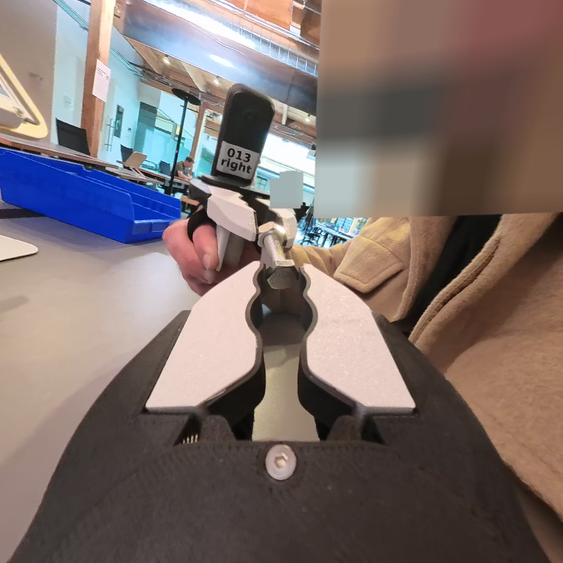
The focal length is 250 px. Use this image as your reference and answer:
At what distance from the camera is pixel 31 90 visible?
497.7 centimetres

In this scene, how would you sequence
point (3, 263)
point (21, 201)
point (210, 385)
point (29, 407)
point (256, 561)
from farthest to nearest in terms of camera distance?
point (21, 201)
point (3, 263)
point (29, 407)
point (210, 385)
point (256, 561)

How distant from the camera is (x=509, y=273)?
16.5 cm

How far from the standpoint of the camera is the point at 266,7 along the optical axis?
11.018 ft

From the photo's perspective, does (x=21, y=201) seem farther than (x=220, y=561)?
Yes

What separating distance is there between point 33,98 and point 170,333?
775.6 cm

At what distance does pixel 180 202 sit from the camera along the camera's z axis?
68.7cm

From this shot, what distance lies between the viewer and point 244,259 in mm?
263

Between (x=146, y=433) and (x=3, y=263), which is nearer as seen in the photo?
(x=146, y=433)

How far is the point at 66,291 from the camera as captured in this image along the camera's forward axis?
30.7cm

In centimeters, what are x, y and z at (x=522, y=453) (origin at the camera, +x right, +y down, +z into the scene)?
(9.6, 6.9, 9.9)

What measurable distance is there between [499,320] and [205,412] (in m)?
0.180

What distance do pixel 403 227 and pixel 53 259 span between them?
490 mm

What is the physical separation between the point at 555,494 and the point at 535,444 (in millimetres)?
16

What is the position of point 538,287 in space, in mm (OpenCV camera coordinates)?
(149, 4, 146)

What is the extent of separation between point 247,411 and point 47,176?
2.142 ft

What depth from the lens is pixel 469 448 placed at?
2.11 inches

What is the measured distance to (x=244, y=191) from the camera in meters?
0.243

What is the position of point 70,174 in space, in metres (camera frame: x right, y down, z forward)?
(-0.401, -0.201, 0.485)

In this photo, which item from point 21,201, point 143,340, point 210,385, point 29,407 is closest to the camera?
point 210,385

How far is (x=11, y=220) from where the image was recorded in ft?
1.483

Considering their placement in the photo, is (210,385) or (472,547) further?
(210,385)

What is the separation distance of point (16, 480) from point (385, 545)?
197 mm
